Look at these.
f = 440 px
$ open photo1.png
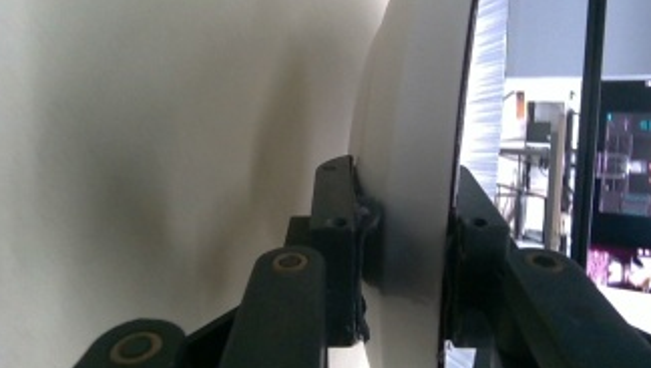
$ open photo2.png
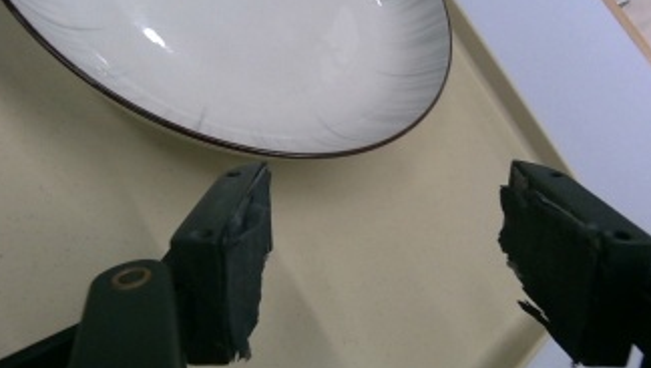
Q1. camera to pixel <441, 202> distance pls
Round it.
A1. 20 centimetres

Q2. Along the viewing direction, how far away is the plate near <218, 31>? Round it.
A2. 18 centimetres

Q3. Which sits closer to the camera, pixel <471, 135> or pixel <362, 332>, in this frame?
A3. Pixel <362, 332>

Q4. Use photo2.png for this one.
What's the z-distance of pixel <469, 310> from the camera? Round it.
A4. 18 centimetres

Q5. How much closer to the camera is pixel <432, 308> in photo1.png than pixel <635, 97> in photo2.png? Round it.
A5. 26 centimetres

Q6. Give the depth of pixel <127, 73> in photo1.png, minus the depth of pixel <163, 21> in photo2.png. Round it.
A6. -7 centimetres

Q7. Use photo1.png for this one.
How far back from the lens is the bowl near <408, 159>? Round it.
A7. 8 centimetres

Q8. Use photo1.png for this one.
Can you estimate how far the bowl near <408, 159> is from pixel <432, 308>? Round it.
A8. 3 centimetres

